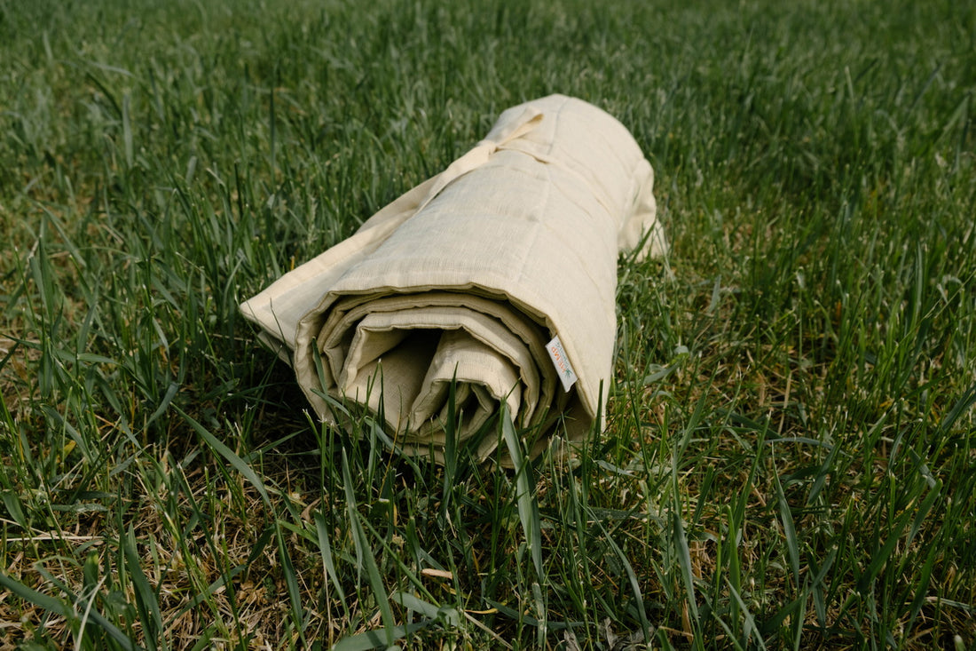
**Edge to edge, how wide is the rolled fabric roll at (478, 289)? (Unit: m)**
About 0.233 metres across.

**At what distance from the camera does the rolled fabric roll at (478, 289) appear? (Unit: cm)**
74.9 centimetres or so.

